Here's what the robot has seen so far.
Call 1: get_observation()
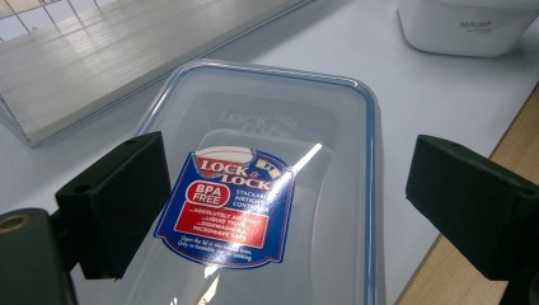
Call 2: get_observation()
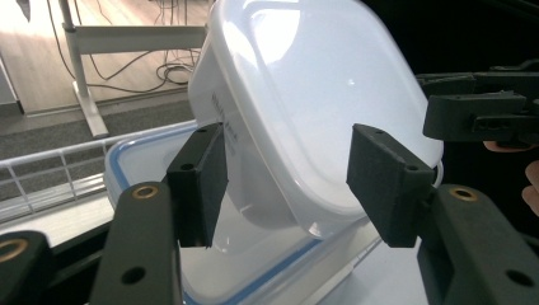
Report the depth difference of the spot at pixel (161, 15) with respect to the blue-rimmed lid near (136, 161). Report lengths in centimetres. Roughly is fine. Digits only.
200

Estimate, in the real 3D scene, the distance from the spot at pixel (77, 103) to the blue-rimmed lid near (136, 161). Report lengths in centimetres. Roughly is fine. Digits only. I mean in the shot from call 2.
165

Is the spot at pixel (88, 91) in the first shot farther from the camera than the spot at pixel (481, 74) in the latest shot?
yes

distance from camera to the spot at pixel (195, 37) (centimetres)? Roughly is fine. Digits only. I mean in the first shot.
29

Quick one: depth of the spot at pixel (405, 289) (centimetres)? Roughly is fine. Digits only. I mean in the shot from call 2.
45

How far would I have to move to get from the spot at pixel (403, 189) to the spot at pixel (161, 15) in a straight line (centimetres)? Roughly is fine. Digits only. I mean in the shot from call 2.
252

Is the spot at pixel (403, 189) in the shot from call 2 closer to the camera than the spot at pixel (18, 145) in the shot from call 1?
yes

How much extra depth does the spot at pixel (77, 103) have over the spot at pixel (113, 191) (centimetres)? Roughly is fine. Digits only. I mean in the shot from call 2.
132

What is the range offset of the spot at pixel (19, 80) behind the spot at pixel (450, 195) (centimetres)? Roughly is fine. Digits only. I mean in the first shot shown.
17

